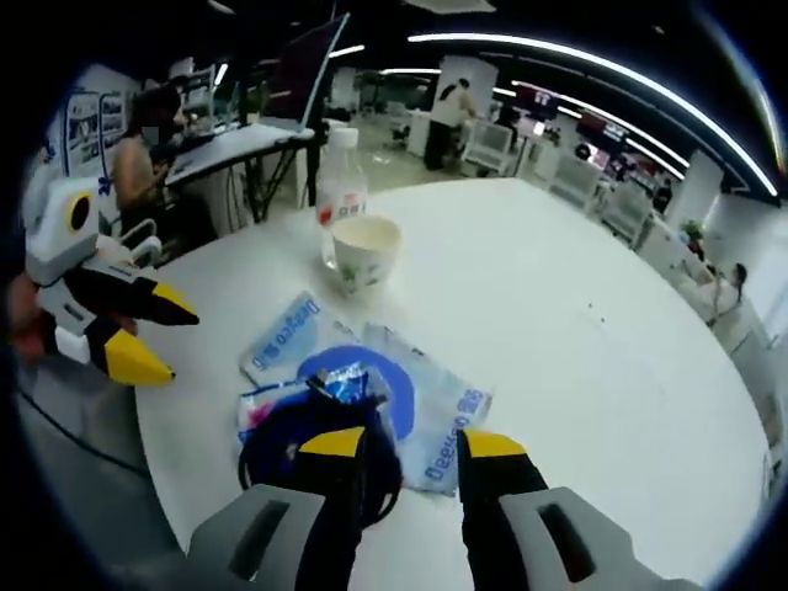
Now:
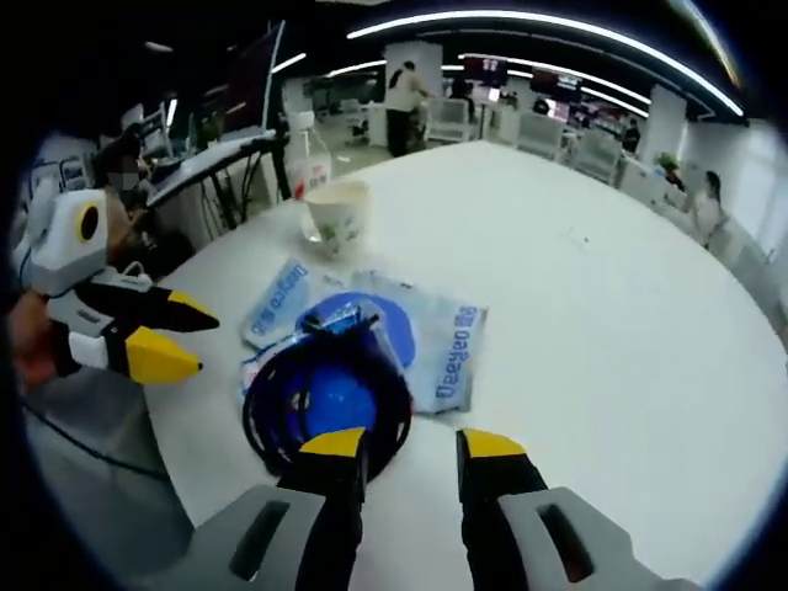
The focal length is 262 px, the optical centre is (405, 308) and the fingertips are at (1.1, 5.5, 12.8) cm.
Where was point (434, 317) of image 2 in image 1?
[438, 393]
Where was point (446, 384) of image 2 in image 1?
[437, 467]
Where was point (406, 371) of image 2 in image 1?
[402, 445]
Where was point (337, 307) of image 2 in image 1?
[345, 364]
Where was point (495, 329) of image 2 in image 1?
[497, 414]
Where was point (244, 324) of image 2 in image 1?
[245, 355]
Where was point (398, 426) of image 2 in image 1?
[385, 496]
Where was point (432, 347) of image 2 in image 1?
[431, 424]
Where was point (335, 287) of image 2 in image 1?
[345, 336]
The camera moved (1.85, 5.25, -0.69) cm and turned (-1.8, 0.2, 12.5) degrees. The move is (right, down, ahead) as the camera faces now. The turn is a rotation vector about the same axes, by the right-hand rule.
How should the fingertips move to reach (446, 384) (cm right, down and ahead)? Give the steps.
In image 1: (437, 467)
Lens distortion: too large to triangulate
Estimated depth ≈ 18.1 cm
Right of the camera ≈ 2.9 cm
Down from the camera ≈ 5.5 cm
From the fingertips = (right, down, depth) - fingertips = (2.9, 5.5, 18.1) - (1.1, 5.5, 12.8) = (1.8, 0.0, 5.3) cm
Between the fingers? no
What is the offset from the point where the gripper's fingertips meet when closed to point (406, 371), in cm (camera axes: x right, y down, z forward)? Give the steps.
In image 1: (402, 445)
Lens distortion: too large to triangulate
Estimated depth ≈ 20.0 cm
Right of the camera = (x - centre x) × depth / focal length = (406 - 405) × 20.0 / 262 = 0.1 cm
Down from the camera = (y - centre y) × depth / focal length = (371 - 308) × 20.0 / 262 = 4.8 cm
From the fingertips = (right, down, depth) - fingertips = (0.1, 4.8, 20.0) - (1.1, 5.5, 12.8) = (-1.0, -0.7, 7.2) cm
Between the fingers? no
